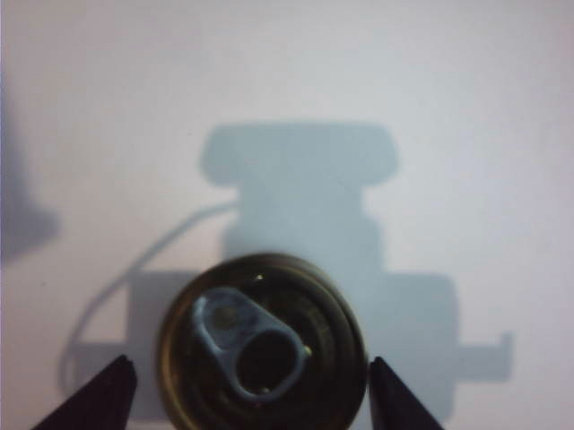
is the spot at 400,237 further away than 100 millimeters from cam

Yes

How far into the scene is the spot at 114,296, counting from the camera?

180 millimeters

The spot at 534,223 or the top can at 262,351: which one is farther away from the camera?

The spot at 534,223

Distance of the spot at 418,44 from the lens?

184 millimeters

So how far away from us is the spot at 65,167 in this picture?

183 millimeters

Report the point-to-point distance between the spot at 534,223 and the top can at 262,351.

138 millimeters

